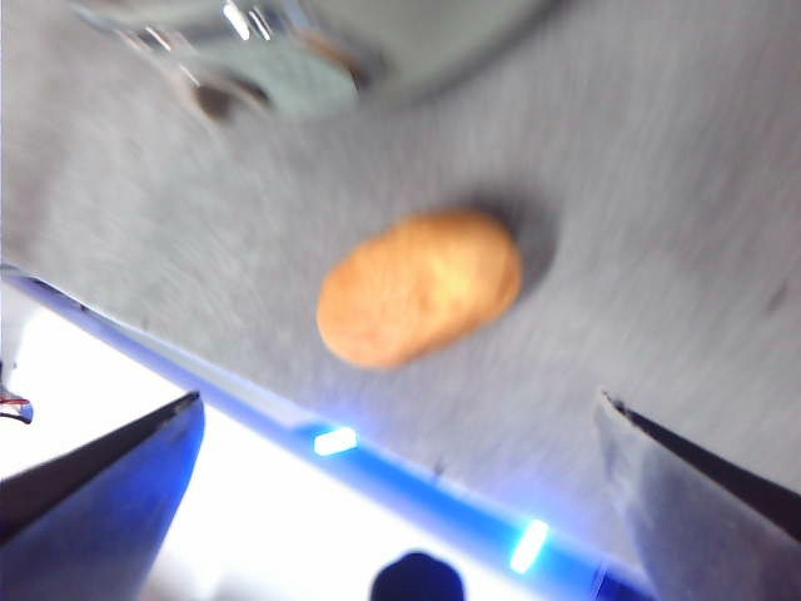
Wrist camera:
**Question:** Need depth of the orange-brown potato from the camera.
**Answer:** 226 millimeters.

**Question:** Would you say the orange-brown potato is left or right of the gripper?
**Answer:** Right.

